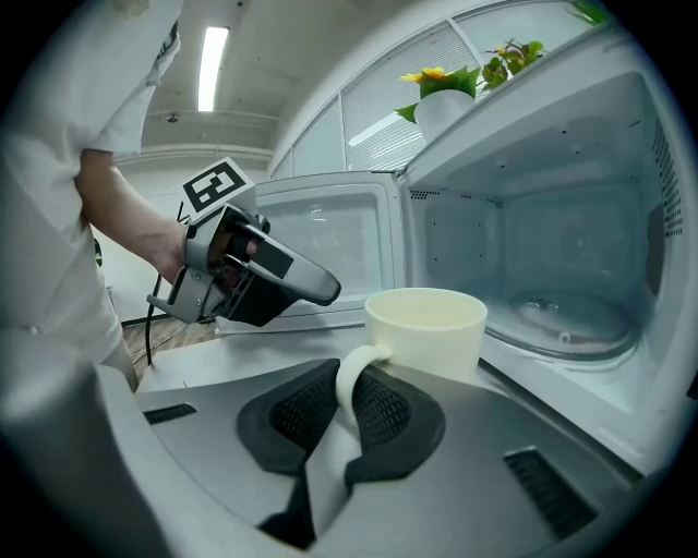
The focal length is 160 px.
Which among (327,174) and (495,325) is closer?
(495,325)

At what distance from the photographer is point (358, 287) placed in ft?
0.87

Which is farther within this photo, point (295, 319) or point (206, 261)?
point (295, 319)

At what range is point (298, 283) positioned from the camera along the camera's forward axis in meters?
0.12

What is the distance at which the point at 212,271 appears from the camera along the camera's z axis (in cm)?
11.8

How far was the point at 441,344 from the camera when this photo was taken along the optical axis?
0.262ft

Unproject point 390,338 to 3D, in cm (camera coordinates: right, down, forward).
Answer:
(2.6, 3.8, 9.5)

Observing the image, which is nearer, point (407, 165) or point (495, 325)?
point (495, 325)

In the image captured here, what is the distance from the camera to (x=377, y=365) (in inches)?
3.58

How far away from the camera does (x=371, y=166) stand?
0.97 metres

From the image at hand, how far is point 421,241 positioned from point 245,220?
24.3cm

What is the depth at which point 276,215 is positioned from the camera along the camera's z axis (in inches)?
9.26

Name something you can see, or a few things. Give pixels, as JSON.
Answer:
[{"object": "cream cup", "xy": [426, 326]}, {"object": "microwave", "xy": [566, 252]}]

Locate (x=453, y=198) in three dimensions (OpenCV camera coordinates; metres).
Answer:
(0.186, -0.139, 0.247)

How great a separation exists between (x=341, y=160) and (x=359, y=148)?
0.672 ft

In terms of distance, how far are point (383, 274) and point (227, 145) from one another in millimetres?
3144

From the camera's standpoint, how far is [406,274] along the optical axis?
0.26 metres

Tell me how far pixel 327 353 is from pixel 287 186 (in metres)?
0.24
